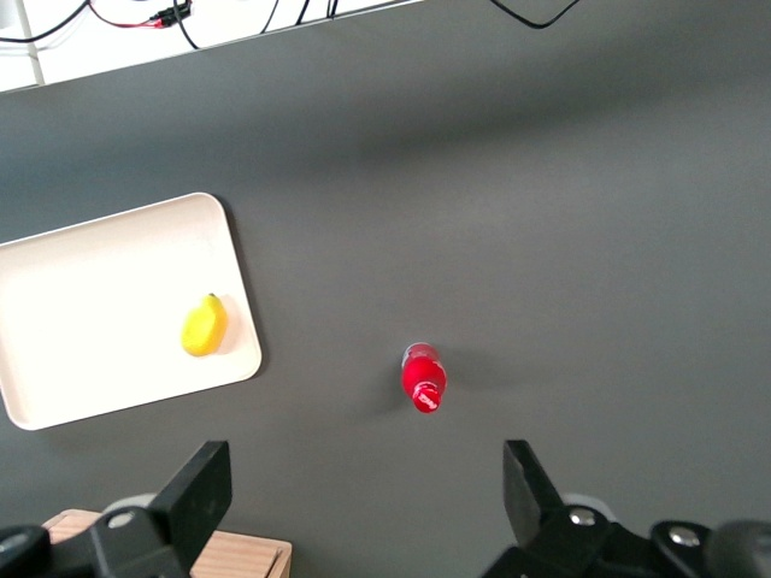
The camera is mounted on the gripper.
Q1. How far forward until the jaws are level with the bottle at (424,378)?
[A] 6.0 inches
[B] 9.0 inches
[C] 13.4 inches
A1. C

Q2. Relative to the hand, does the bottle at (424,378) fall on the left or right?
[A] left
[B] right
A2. B

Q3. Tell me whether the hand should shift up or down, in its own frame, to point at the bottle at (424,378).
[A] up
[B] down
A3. B

